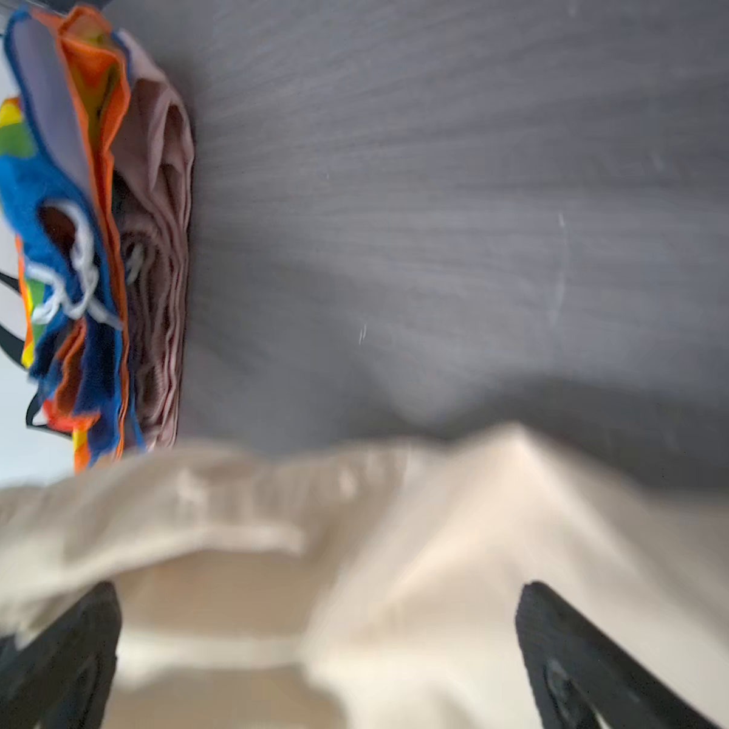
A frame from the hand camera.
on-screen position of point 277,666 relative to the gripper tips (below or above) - below
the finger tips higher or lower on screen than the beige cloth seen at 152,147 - lower
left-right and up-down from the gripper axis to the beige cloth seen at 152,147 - 11.7 cm to the left, 8.7 cm up
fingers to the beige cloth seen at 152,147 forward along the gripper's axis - 24.9 cm
